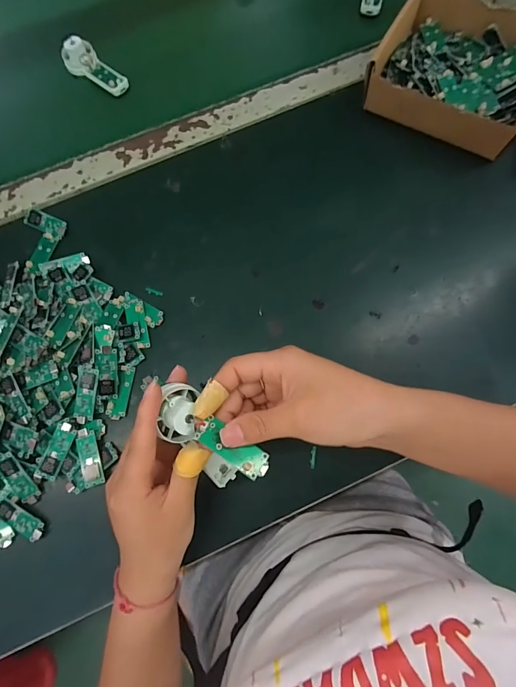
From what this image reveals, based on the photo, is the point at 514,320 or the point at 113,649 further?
the point at 514,320

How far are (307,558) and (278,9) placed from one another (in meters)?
0.712

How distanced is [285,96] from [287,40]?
207 mm

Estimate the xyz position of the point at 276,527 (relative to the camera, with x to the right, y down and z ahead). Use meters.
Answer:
(0.022, 0.215, 0.418)

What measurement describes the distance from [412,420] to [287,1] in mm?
616

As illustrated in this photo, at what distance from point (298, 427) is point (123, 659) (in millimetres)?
220

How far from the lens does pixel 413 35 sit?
1.369 feet

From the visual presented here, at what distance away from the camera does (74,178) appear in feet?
1.323

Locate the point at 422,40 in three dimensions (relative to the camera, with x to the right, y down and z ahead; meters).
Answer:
(0.187, -0.344, 0.405)

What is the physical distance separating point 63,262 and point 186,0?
41.5cm

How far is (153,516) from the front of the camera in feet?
0.767

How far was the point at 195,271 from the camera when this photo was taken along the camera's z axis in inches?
14.80

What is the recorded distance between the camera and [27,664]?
800 mm

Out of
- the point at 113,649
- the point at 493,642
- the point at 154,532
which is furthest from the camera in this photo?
the point at 113,649

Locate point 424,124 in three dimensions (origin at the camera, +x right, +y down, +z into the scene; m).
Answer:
(0.183, -0.242, 0.394)

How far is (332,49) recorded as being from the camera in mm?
547

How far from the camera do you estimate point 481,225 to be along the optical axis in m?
0.444

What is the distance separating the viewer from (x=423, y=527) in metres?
0.412

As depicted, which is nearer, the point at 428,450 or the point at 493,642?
the point at 493,642

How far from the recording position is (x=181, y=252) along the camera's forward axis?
1.249ft

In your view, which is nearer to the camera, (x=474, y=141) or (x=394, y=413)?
(x=394, y=413)

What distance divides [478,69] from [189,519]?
1.746 ft

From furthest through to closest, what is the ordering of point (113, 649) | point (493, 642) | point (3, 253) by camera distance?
point (3, 253), point (113, 649), point (493, 642)
